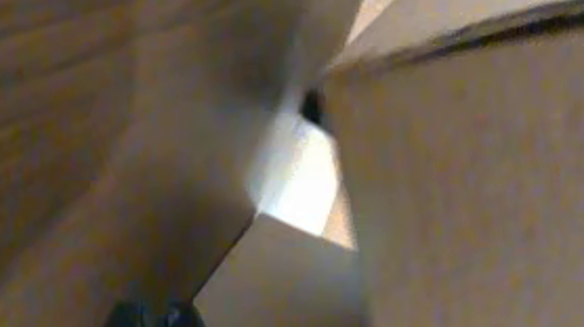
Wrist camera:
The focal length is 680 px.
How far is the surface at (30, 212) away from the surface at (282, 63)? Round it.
Roughly 15 cm.

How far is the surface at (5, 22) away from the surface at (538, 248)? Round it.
Roughly 9 cm.

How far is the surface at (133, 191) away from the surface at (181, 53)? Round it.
Roughly 3 cm.

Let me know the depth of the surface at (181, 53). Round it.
Roughly 13 cm.

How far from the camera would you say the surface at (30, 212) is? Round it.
Roughly 9 cm.

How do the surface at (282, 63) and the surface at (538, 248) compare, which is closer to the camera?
The surface at (538, 248).

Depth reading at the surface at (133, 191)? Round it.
Roughly 14 cm.

